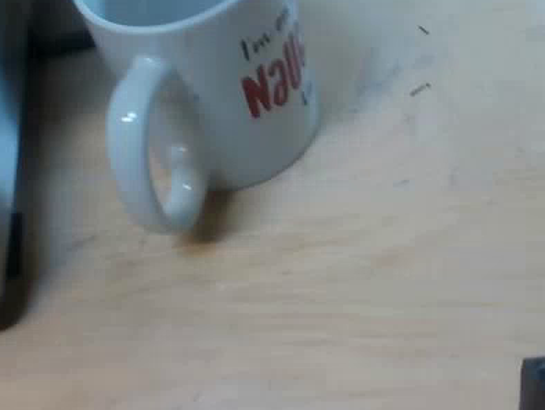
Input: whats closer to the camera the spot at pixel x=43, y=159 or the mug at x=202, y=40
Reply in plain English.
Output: The mug at x=202, y=40 is closer.
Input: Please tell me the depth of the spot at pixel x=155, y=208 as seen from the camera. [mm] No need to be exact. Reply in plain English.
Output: It's roughly 314 mm from the lens.
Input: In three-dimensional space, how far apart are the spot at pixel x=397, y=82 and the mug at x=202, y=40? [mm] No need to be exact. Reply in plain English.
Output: approx 118 mm
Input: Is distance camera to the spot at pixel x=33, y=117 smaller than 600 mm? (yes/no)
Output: Yes.
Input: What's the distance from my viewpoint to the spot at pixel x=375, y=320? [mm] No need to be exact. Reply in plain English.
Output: Close to 317 mm.
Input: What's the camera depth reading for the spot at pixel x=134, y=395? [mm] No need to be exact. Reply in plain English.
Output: About 320 mm from the camera.
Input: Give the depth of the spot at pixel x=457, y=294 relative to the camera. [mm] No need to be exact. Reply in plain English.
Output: 317 mm.
